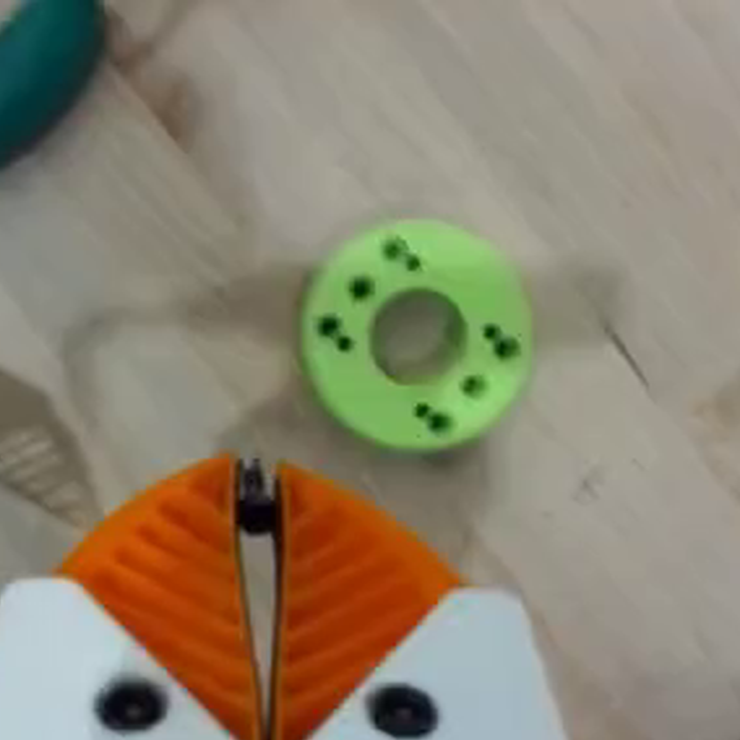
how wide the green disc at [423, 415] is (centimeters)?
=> 8.8
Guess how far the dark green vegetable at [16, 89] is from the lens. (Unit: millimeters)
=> 346
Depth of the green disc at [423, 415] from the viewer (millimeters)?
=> 375
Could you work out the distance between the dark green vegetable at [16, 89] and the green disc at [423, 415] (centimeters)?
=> 19.5
